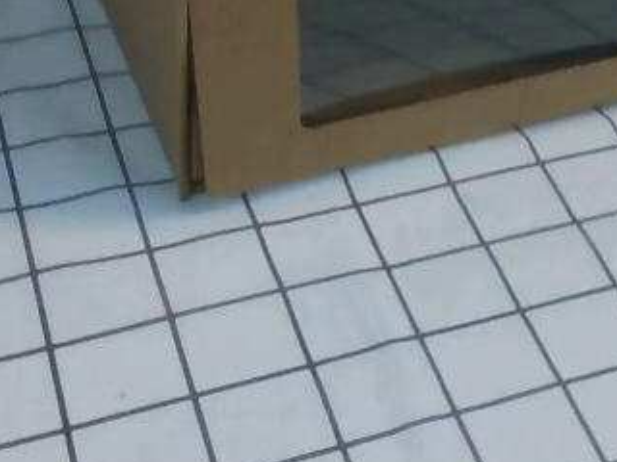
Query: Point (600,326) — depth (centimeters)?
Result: 48.7 centimetres
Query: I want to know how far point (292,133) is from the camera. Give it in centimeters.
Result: 51.2 centimetres
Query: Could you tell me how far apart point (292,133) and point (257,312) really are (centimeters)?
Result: 8.1 centimetres
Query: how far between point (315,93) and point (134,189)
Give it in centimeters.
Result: 9.3 centimetres
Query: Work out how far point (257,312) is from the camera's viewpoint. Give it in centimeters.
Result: 48.8 centimetres
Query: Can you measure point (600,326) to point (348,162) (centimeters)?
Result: 13.6 centimetres
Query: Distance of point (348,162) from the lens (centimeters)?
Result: 53.7 centimetres
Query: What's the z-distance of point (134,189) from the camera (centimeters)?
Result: 53.1 centimetres
